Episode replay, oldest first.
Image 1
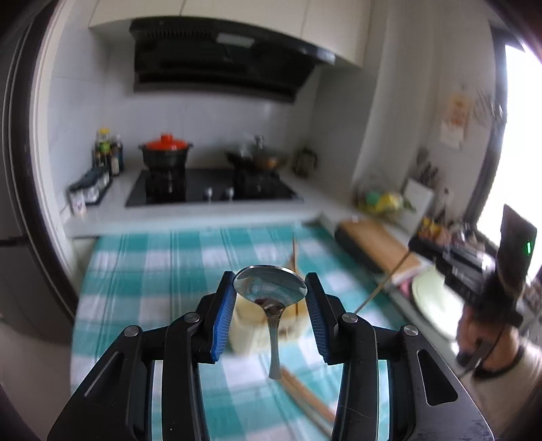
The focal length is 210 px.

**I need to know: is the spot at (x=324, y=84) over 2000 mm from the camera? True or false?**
False

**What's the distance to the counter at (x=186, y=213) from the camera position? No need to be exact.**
676 mm

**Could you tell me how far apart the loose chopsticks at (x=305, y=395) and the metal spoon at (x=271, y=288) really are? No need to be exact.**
357 mm

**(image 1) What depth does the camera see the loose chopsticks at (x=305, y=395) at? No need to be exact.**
299 mm

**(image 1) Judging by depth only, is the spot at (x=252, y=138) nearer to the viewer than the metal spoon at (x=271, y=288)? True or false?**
False

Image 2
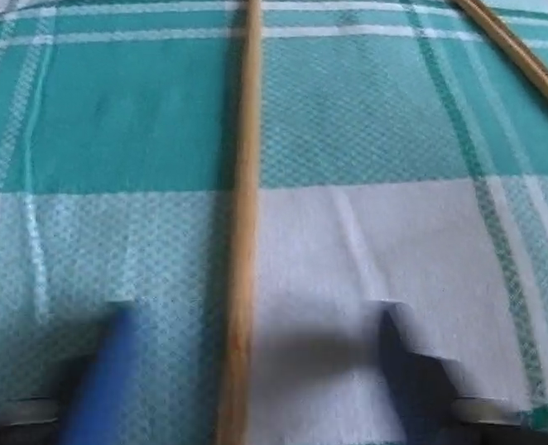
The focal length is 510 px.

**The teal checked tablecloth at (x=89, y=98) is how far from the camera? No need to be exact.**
165 mm

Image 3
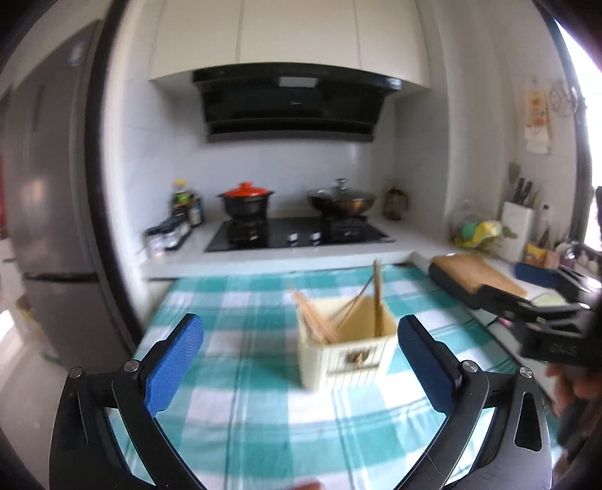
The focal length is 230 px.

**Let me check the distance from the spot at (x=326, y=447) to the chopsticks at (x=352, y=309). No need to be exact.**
263 mm

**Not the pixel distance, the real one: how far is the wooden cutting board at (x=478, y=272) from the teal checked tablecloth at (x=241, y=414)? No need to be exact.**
761 mm

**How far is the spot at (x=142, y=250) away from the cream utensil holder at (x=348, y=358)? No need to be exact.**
787 mm

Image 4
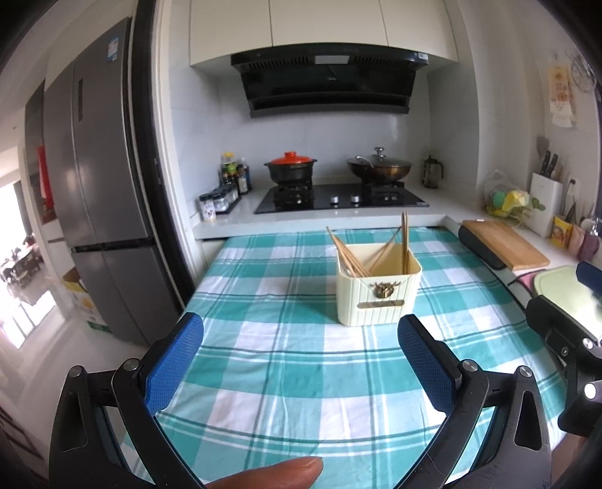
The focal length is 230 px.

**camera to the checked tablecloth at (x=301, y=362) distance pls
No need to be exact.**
387 mm

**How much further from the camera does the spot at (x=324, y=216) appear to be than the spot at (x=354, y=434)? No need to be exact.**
607 mm

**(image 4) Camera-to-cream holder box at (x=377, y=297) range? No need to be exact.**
408 mm

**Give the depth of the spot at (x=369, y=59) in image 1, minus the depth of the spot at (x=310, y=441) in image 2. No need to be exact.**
596 mm

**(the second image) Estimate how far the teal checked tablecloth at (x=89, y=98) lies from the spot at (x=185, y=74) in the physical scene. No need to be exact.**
34 mm

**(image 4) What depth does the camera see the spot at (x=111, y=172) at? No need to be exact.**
695 mm

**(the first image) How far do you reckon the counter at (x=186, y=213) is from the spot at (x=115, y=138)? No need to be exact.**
646 mm

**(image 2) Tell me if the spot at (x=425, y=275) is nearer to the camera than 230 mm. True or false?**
True

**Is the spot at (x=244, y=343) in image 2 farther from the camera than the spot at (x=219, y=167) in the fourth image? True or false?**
False

